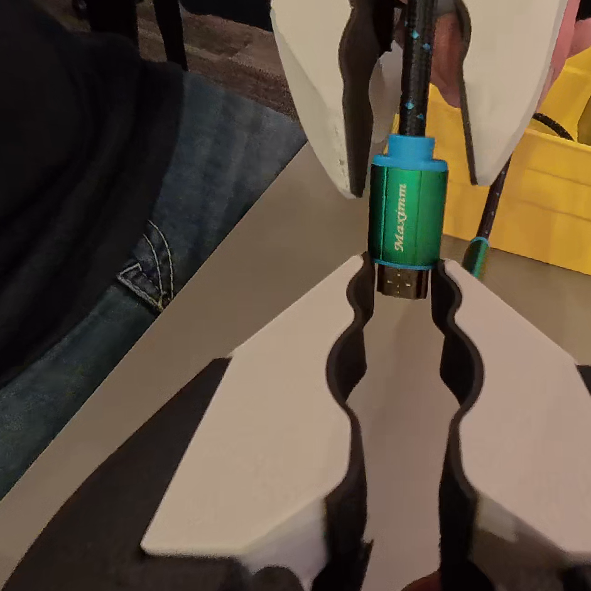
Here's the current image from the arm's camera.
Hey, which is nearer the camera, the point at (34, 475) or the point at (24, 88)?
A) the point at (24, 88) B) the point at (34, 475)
B
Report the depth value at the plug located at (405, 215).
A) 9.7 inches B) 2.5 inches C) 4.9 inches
C
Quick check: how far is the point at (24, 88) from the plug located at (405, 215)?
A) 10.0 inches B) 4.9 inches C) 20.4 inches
A
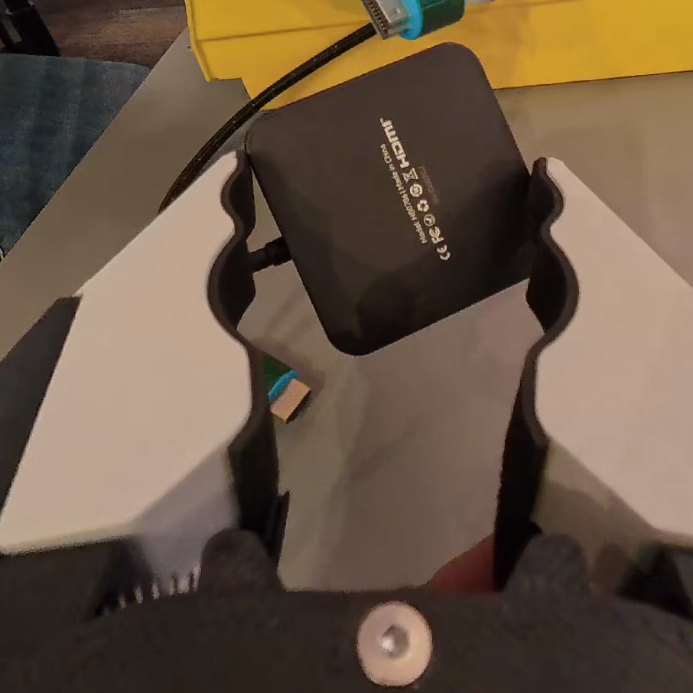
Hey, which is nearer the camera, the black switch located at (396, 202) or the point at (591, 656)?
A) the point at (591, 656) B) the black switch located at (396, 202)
A
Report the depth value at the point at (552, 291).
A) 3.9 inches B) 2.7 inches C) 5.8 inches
A
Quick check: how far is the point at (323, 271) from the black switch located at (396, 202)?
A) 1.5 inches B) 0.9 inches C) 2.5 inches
B
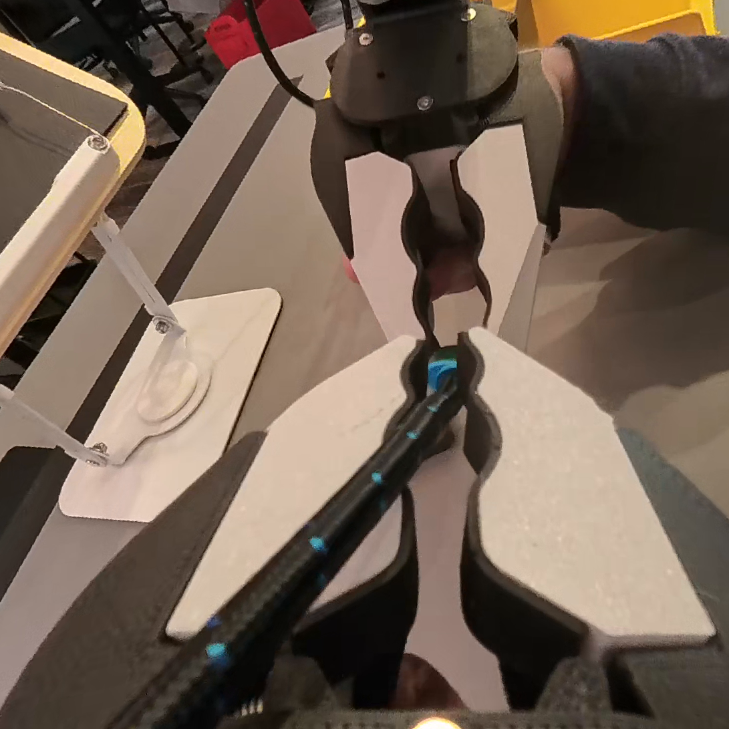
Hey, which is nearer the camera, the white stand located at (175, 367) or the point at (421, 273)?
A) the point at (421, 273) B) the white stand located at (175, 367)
A
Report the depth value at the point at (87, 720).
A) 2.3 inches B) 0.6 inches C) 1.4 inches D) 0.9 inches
A
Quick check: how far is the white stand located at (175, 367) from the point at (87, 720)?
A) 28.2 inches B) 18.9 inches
B
